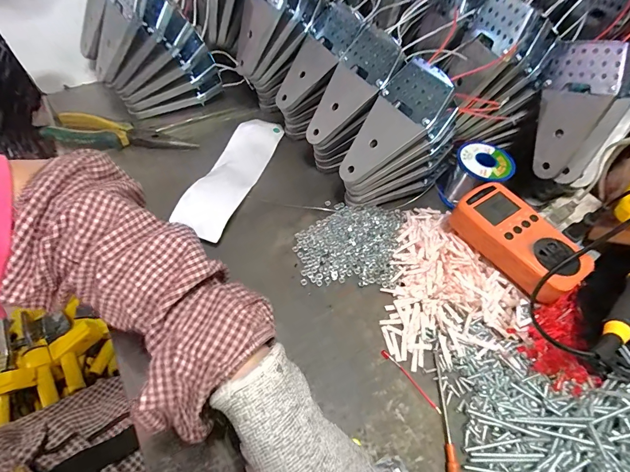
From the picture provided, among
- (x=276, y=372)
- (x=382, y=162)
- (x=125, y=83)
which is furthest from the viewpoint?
(x=125, y=83)

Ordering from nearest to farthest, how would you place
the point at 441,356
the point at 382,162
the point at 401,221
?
the point at 441,356 < the point at 382,162 < the point at 401,221

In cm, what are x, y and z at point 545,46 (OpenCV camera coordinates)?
(23.5, -19.3, 35.0)

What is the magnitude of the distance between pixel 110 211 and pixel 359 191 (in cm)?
26.1

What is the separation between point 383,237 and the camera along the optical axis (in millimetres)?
393

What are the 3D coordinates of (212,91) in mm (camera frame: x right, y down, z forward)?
(-153, -215, 512)

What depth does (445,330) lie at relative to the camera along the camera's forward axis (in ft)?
1.114

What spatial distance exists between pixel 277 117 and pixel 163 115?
16.6 centimetres

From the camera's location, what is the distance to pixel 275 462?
17.8 centimetres

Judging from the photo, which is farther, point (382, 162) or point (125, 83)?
point (125, 83)

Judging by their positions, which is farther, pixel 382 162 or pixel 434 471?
pixel 382 162

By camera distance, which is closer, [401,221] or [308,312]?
[308,312]

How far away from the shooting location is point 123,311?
0.671 ft

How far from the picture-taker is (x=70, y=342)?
2.732ft

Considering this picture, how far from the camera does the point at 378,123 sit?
370mm

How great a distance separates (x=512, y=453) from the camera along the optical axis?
28.5 centimetres

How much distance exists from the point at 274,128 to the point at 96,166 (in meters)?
0.290

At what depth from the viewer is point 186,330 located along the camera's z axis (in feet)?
0.609

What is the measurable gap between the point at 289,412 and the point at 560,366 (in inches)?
10.29

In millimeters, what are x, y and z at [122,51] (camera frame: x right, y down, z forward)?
(-241, -230, 429)

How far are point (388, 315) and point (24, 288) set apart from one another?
29.3cm

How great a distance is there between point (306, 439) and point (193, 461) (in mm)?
146

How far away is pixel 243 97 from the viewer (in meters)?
0.525
